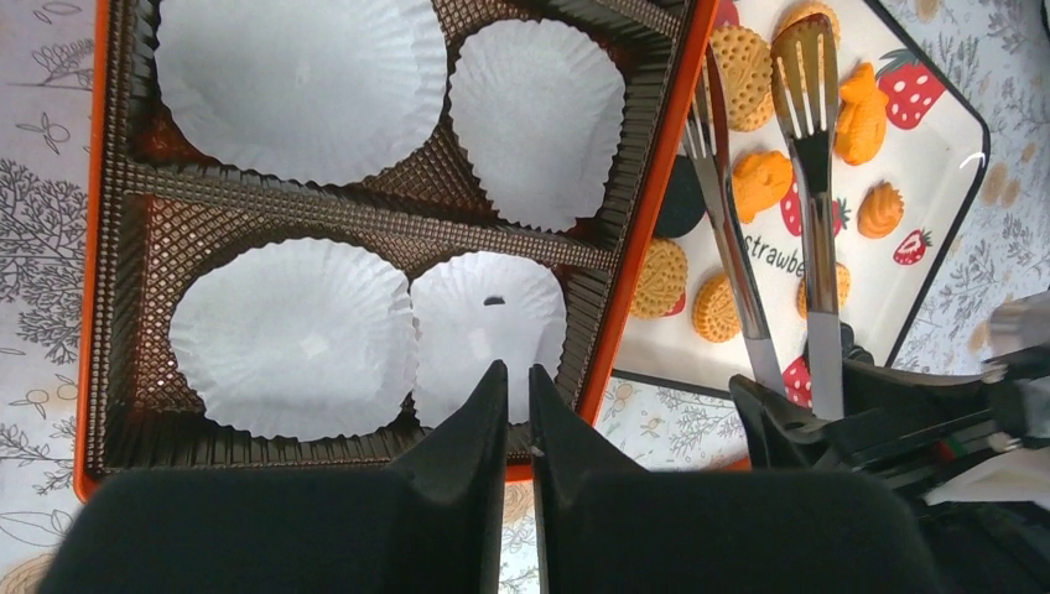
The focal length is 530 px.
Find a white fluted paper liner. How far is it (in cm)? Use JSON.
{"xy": [294, 328], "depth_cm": 23.1}
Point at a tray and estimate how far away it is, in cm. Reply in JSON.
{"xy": [931, 160], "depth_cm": 42.0}
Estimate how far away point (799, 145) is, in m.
0.280
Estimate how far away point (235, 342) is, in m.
0.221
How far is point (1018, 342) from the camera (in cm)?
13.4
